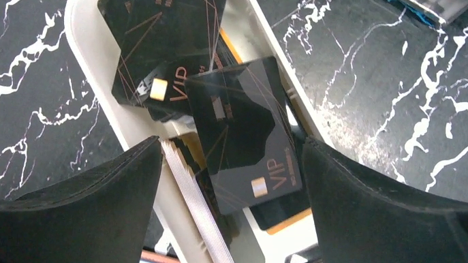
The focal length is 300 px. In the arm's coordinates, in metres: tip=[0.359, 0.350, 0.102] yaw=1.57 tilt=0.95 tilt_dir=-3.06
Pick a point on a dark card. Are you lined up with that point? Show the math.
Dark card: pixel (237, 95)
Going straight down, the gripper lands at: (234, 139)
Error right in the picture: about 0.002 m
Error up in the picture: about 0.024 m
Picture right, in the arm's axes = (cos(yaw), sin(yaw)) = (cos(1.57), sin(1.57)) = (0.001, 1.000)
Picture up, in the arm's axes = (-sin(yaw), cos(yaw)) = (-1.000, 0.001)
Move = error right * picture right + error up * picture up = 0.002 * (0.001, 1.000) + 0.024 * (-1.000, 0.001) = (-0.024, 0.002) m
Target = tip + move = (0.359, 0.350) + (-0.024, 0.002) = (0.335, 0.352) m
Length of the move = sqrt((-0.024)^2 + 0.002^2) = 0.024 m
Lined up (within 0.02 m)? 0.024 >= 0.02, so no
